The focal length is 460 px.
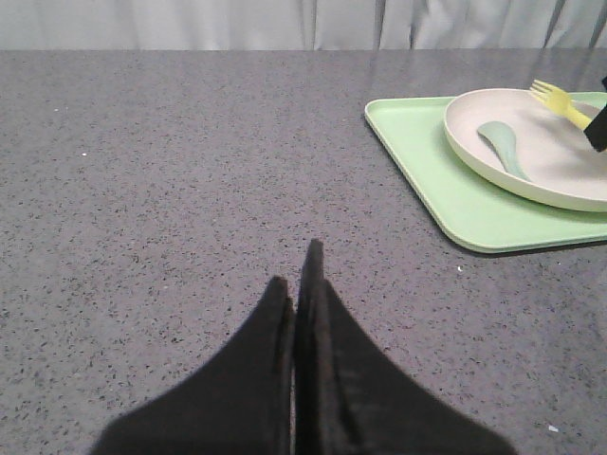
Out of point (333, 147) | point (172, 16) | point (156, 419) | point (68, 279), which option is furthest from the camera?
point (172, 16)

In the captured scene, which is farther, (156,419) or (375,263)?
(375,263)

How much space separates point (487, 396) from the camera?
0.923ft

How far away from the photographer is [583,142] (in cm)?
53.8

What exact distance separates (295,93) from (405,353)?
0.394 meters

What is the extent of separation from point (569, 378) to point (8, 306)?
36.4 cm

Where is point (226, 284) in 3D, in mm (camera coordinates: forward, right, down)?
(335, -56, 56)

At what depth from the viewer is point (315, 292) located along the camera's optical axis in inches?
4.29

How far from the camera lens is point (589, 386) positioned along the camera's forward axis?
0.957 feet

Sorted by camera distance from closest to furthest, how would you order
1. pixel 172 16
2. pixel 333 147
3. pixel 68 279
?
pixel 68 279 < pixel 333 147 < pixel 172 16

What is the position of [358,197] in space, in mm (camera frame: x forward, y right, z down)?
(430, 51, -8)

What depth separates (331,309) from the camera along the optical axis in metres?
0.102

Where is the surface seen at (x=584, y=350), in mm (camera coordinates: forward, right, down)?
(313, 187, 96)

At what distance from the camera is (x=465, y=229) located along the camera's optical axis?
0.403m

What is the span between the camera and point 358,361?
0.081 m

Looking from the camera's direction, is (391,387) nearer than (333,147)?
Yes

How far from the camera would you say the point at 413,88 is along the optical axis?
643 mm

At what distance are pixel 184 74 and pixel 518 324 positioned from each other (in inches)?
19.63

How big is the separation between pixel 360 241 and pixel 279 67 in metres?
0.371

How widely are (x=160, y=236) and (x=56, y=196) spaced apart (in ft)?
0.348

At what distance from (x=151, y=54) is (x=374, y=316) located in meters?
0.523

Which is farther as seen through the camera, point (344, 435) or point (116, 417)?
point (116, 417)

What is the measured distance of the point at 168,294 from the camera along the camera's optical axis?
32.4cm
